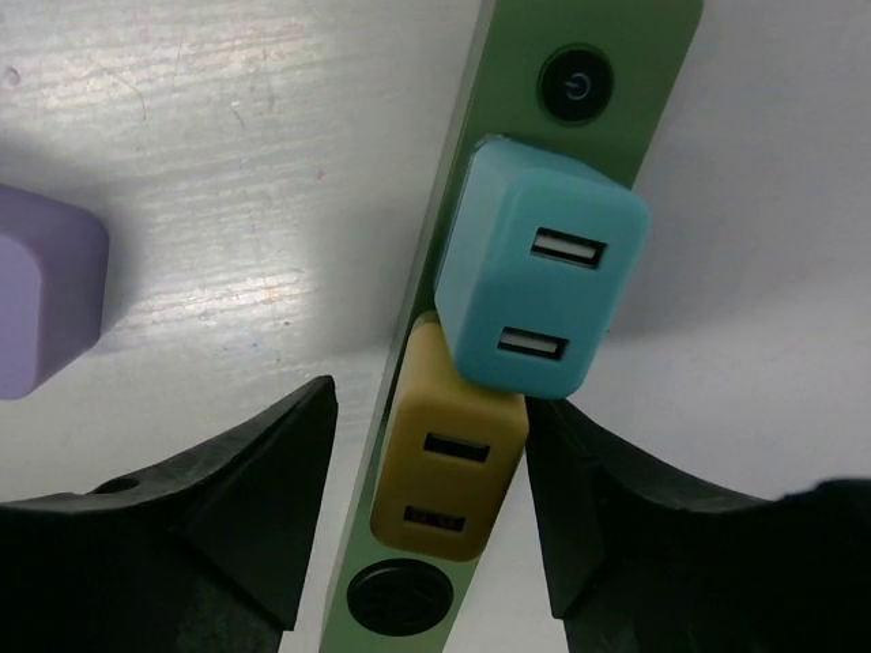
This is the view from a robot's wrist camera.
Q1. Estimate the left/right move needed to align the gripper with the green power strip at (655, 41).
A1. right 2.0 in

Q2. Tell me the gap between the fingertips and the yellow charger at (456, 456).
A2. about 1.9 in

Q3. how far ahead of the gripper tips is the green power strip at (655, 41) along its axis
A3. about 1.7 in

